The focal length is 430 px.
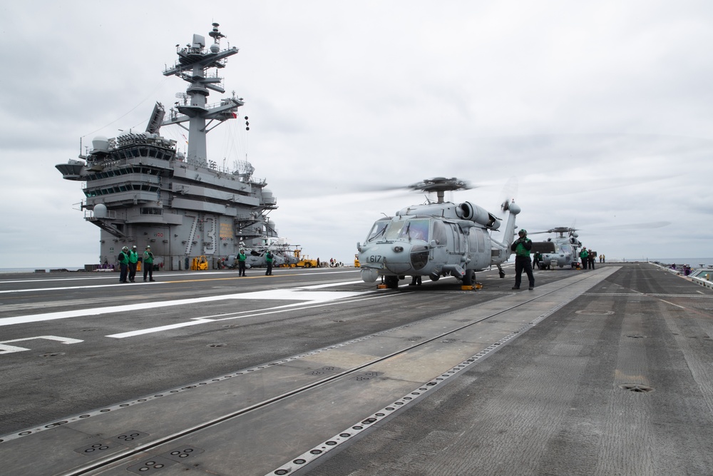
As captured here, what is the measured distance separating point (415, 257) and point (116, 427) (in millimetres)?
10355

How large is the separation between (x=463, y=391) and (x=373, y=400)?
81cm

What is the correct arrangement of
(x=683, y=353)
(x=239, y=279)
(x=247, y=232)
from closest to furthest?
(x=683, y=353)
(x=239, y=279)
(x=247, y=232)

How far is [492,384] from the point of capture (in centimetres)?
390

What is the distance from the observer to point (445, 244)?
45.1 ft

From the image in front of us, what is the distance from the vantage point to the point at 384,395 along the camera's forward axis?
362 centimetres

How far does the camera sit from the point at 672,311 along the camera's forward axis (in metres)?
8.71

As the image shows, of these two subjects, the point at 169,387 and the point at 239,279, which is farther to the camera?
the point at 239,279

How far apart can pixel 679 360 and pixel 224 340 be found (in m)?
5.56

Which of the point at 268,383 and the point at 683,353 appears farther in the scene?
the point at 683,353

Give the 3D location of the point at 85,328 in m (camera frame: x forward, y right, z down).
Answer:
(6.93, -4.38, 1.47)

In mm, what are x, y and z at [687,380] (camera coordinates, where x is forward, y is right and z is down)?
(3928, 3042, 1310)

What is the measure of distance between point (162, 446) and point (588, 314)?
806 cm

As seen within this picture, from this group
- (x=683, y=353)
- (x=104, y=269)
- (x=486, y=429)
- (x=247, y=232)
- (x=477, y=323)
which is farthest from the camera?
(x=247, y=232)

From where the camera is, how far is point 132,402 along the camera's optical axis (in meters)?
3.47

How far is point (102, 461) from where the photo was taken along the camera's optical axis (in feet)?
8.12

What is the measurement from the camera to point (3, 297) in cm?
1225

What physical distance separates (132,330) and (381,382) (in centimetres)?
468

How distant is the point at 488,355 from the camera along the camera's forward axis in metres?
4.97

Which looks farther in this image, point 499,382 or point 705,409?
point 499,382

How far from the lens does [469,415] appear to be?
3145 mm

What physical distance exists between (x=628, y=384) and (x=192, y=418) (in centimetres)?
373

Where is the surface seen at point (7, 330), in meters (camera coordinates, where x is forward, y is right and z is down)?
(6.78, -5.53, 1.46)
